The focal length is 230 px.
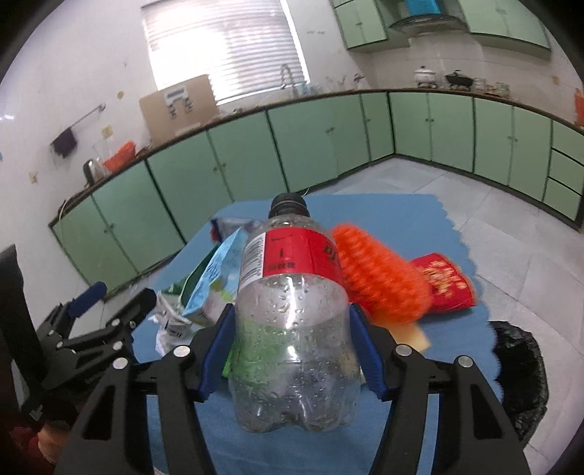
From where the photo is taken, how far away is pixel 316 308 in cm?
8.8

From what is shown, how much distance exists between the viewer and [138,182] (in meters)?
1.148

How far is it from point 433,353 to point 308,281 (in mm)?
195

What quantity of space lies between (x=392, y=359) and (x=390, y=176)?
6.695ft

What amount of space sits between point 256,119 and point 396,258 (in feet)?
4.982

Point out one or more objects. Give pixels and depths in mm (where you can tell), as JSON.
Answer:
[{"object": "orange brush", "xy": [380, 274], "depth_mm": 174}, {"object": "black-lined trash bin", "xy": [518, 369]}, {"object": "clear plastic bottle", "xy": [290, 311]}, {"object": "red packet", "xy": [445, 285], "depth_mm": 208}]

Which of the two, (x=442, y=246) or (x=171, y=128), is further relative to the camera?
(x=171, y=128)

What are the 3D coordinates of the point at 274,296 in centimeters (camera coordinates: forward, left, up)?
(9.1, 0.7, -2.0)

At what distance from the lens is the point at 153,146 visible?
1.268 metres

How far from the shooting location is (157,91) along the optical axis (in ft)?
3.568

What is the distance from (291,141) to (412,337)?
1.645 meters

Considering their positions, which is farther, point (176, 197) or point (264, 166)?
point (264, 166)

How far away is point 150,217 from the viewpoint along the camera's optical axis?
1292 millimetres

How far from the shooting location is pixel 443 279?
215mm

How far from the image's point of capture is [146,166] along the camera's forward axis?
113.7 cm

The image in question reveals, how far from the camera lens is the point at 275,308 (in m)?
0.088

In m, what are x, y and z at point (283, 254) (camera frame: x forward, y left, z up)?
(0.104, 0.004, -0.002)

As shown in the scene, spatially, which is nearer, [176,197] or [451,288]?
[451,288]
